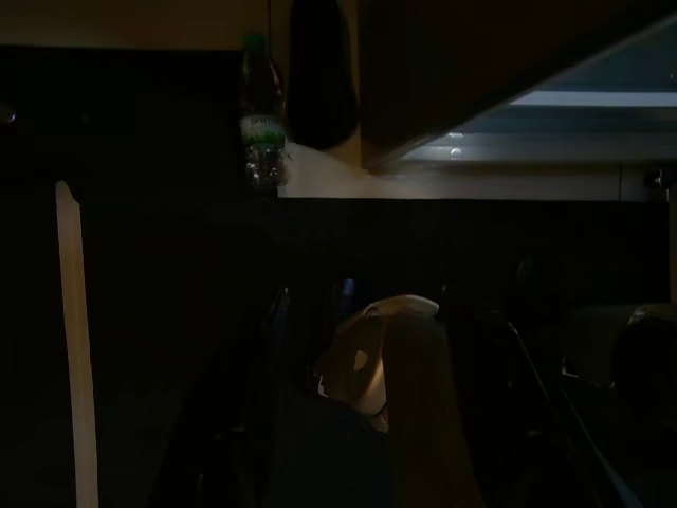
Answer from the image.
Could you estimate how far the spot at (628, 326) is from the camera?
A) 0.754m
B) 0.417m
B) 0.417m
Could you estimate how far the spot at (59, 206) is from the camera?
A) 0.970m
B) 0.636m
B) 0.636m
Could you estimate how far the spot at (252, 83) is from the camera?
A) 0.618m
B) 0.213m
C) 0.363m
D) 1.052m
A) 0.618m
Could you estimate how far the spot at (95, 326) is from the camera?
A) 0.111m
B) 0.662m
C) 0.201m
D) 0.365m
B) 0.662m
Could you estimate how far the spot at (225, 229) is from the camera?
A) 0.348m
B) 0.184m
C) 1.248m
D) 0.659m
D) 0.659m
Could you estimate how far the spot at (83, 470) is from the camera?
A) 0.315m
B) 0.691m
B) 0.691m
